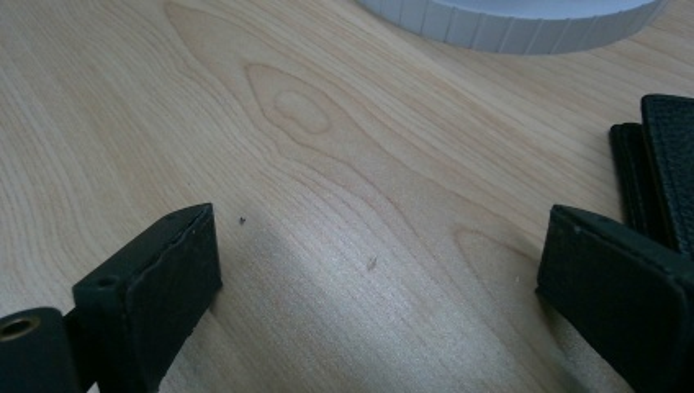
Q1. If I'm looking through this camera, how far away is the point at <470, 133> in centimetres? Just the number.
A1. 12.1

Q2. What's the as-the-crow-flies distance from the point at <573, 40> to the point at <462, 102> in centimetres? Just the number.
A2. 5.2

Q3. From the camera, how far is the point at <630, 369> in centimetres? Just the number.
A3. 6.2

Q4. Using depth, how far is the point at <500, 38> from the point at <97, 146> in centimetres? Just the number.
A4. 14.9

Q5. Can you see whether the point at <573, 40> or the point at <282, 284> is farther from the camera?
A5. point at <573, 40>

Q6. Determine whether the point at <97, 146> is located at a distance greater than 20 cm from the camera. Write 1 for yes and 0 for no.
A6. 0

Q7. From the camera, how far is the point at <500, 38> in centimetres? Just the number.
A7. 13.4

